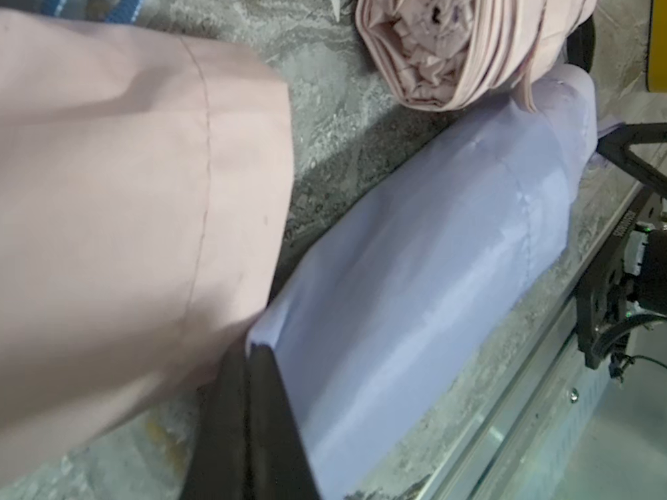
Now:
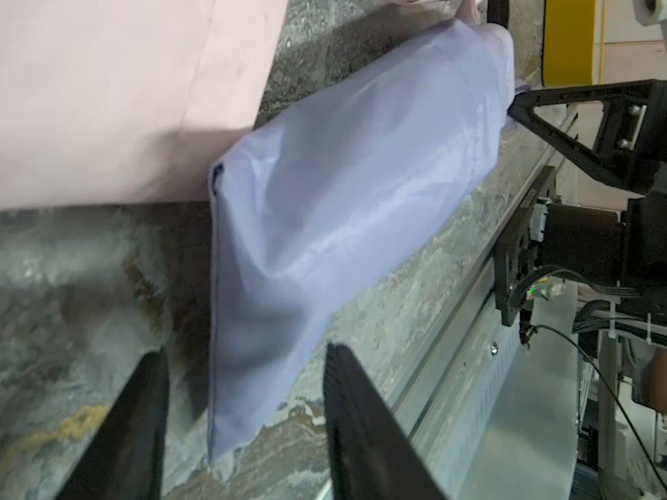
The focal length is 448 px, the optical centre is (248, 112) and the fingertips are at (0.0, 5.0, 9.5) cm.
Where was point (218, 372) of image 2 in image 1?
out of view
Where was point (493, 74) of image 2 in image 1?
[557, 152]
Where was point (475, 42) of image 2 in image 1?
[534, 123]
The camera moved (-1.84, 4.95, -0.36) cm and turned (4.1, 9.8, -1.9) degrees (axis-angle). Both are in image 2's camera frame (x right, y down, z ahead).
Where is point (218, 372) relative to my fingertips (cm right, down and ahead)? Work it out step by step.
Same point in image 1: out of view, so can't triangulate
Estimated depth ≈ 11.0 cm
Right of the camera ≈ -0.7 cm
Down from the camera ≈ 6.0 cm
Offset = (right, down, depth) - fingertips = (-0.7, 6.0, 11.0) - (0.0, 5.0, 9.5) = (-0.7, 1.0, 1.5) cm
If I closed now, would that point be between the fingertips? maybe
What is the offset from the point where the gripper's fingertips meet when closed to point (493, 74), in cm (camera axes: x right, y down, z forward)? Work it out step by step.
Same point in image 1: (557, 152)
Lens distortion: small
With the camera's turn undone = (557, 152) rotated by (-4.1, -9.8, 1.9) degrees = (455, 188)
Parallax in y = 188 - 74 = 114 px
Pixels from centre = 188 - 112 = 76 px
Depth = (focal length · move down - pixels from centre · move ahead) / parallax = (448 · 4.95 - 76 · (-0.36)) / 114 = (2217.6 - (-27.36)) / 114 = 2244.96 / 114 = 19.7 cm
Right of the camera = (x - centre x) · depth / focal length = (493 - 248) · 19.7 / 448 = 10.8 cm
Down from the camera = (y - centre y) · depth / focal length = (74 - 112) · 19.7 / 448 = -1.7 cm
Offset = (right, down, depth) - fingertips = (10.8, -1.7, 19.7) - (0.0, 5.0, 9.5) = (10.8, -6.7, 10.2) cm
If I closed now, would that point be between the fingertips? no
